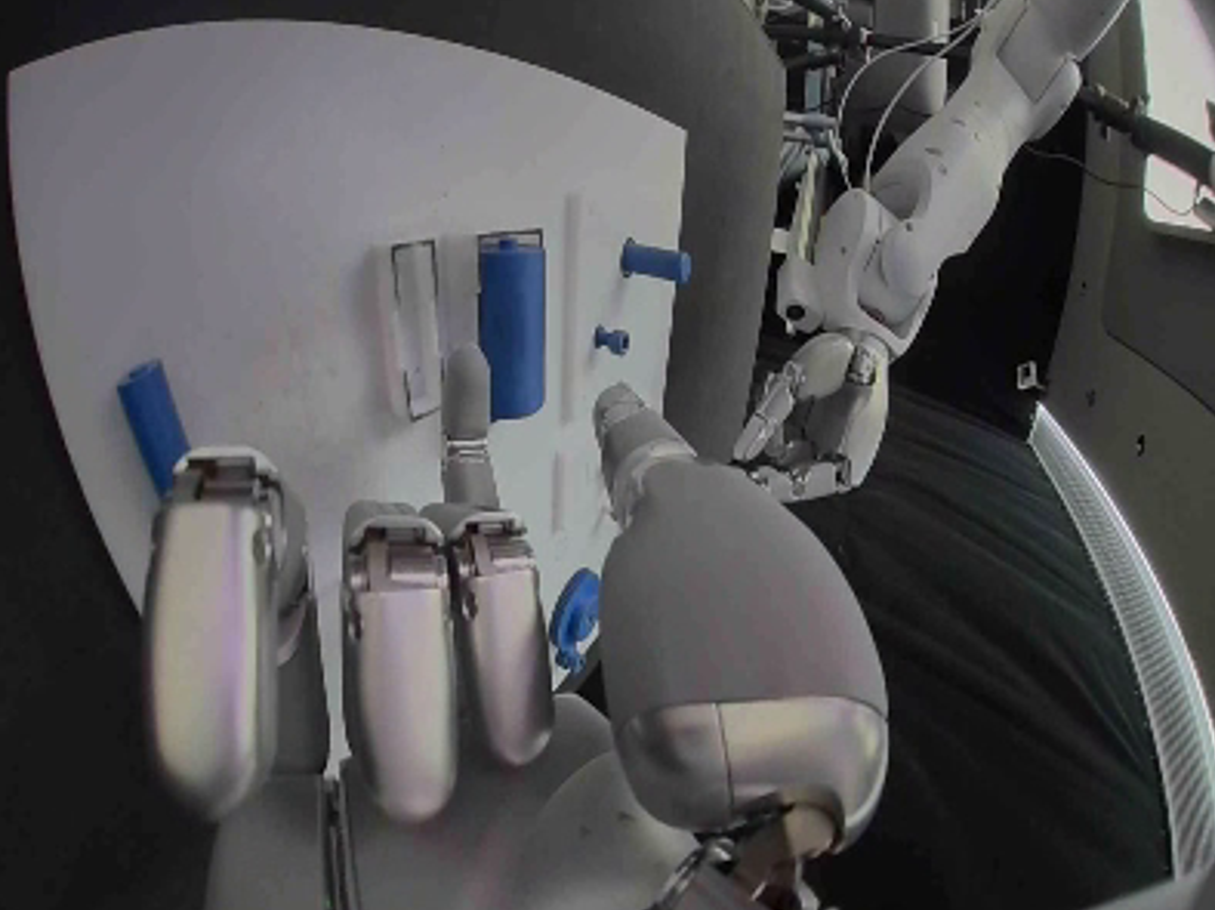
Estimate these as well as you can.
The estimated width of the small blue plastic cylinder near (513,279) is 1 inch.
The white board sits 4 inches from the camera.
